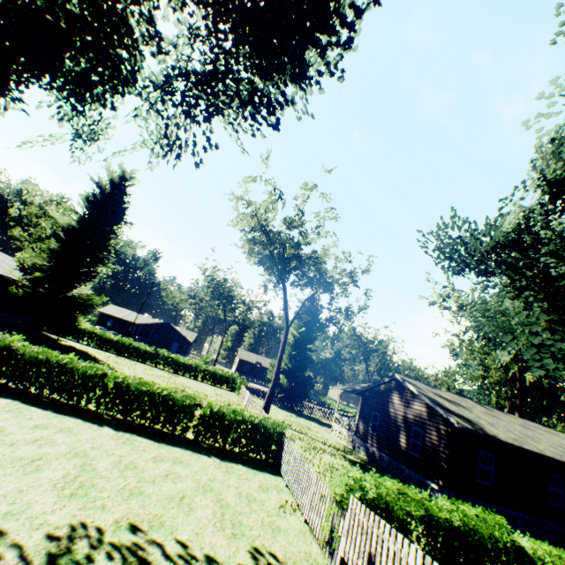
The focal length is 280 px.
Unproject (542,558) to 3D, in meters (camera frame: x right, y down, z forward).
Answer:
(7.03, 7.46, 7.64)

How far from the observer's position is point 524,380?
31984 mm

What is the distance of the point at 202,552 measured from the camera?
6195 mm

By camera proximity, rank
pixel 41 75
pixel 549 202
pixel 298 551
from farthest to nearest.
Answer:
pixel 549 202
pixel 41 75
pixel 298 551

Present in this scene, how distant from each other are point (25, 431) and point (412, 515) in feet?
38.2

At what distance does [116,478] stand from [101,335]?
32.7m

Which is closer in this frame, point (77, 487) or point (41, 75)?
point (77, 487)

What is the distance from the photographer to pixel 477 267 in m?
15.7

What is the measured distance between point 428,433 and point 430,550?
11479mm

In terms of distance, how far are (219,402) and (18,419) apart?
58.2 ft

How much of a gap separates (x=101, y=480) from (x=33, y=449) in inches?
90.1

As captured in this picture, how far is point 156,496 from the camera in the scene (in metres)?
7.70

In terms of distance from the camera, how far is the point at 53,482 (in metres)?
6.85

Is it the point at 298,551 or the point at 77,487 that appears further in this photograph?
the point at 298,551

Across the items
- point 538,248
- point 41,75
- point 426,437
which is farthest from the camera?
point 426,437

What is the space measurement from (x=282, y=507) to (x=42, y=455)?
7435 mm

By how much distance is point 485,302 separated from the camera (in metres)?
21.5

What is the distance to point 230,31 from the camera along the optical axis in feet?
30.8

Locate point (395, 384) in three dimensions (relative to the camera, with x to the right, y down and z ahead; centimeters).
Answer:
(882, 799, 2214)

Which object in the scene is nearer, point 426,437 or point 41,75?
point 41,75

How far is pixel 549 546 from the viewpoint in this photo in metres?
8.59

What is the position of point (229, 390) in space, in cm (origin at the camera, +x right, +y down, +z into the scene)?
(-687, 1415, 3697)

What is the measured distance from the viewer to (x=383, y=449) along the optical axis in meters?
20.7
